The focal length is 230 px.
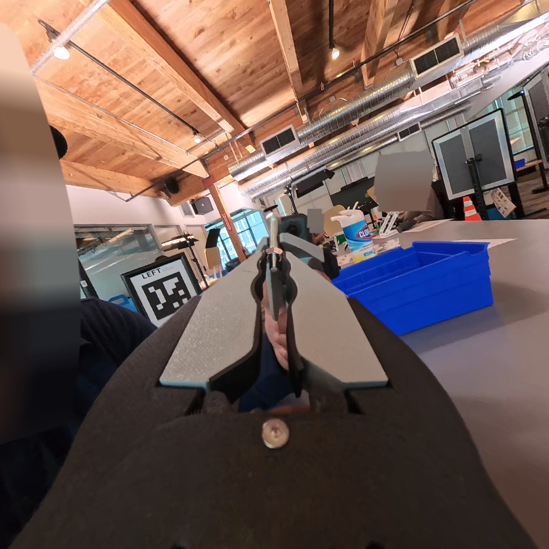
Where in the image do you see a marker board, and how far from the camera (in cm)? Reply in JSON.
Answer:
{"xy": [163, 289], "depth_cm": 92.3}

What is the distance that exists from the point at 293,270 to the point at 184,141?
518.6cm

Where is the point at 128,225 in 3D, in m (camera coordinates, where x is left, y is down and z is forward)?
(2.774, -0.925, 4.369)

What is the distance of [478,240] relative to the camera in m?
0.710

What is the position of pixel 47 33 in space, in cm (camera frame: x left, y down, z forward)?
(189.7, -200.9, 192.3)

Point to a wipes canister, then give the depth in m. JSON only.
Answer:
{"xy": [358, 237], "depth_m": 0.797}

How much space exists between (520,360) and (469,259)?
0.152 metres

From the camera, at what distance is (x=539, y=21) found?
339.1 centimetres

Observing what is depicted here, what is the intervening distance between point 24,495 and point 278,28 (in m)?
3.592

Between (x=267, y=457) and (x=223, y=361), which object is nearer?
(x=267, y=457)

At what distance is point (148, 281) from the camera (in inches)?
35.69

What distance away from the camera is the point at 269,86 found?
12.364ft

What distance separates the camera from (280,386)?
12.75 inches

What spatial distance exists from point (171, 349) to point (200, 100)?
3787 mm

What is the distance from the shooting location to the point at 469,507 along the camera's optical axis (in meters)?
0.040

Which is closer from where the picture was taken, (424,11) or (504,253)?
(504,253)

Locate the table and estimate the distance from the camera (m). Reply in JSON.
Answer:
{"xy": [490, 371], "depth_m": 0.255}

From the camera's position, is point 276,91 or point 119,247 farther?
point 119,247

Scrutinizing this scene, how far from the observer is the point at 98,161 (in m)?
3.909

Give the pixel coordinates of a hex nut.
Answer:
(271, 251)

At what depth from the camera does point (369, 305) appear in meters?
0.370

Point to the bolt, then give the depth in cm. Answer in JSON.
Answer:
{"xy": [272, 230], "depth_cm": 15.1}
